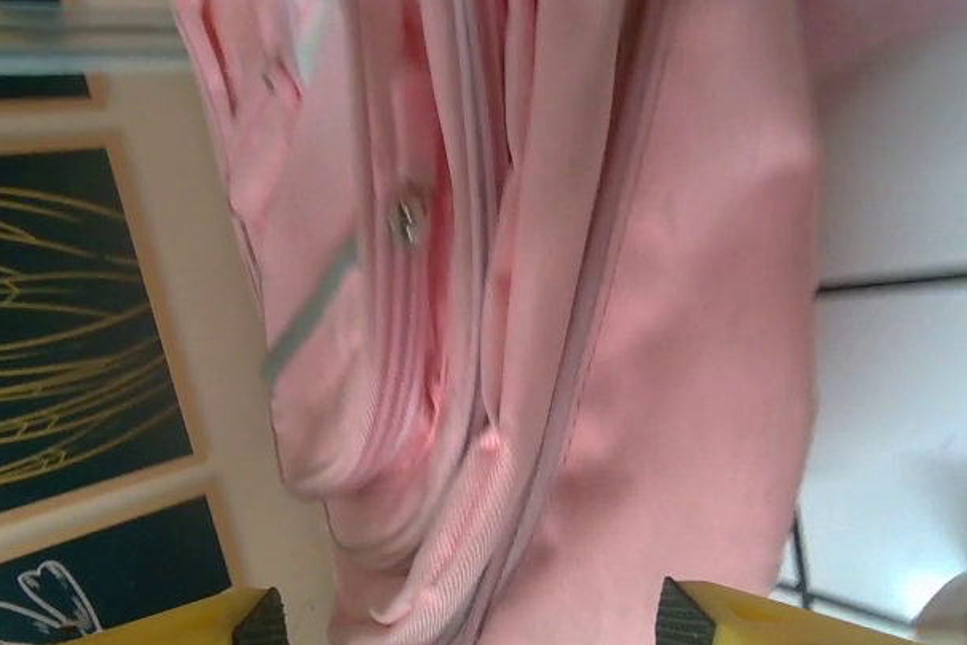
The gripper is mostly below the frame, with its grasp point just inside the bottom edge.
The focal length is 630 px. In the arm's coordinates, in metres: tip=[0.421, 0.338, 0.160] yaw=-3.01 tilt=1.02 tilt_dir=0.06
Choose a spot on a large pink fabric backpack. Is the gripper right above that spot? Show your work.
Large pink fabric backpack: pixel (525, 211)
Spot straight below the gripper: (932, 398)
Error right in the picture ≈ -0.048 m
Error up in the picture ≈ 0.050 m
Picture right, in the arm's axes = (cos(yaw), sin(yaw)) = (cos(-3.01), sin(-3.01)) = (-0.991, -0.131)
Picture up, in the arm's axes = (-sin(yaw), cos(yaw)) = (0.131, -0.991)
Move = error right * picture right + error up * picture up = -0.048 * (-0.991, -0.131) + 0.050 * (0.131, -0.991) = (0.054, -0.043) m
Goal = tip + move = (0.421, 0.338) + (0.054, -0.043) = (0.475, 0.295) m
Length of the move = sqrt(0.054^2 + (-0.043)^2) = 0.069 m
Lined up (within 0.02 m)? 0.069 >= 0.02, so no
